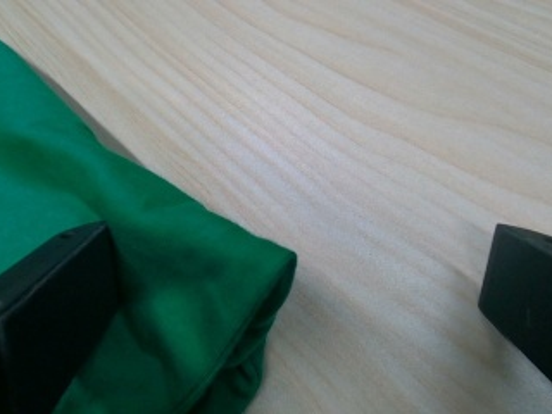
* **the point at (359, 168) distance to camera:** 0.12 meters.
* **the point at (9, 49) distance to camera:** 0.15 meters.
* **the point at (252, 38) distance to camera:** 0.15 meters.
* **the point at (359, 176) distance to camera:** 0.12 meters.
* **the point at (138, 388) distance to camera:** 0.08 meters.
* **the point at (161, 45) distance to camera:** 0.16 meters.
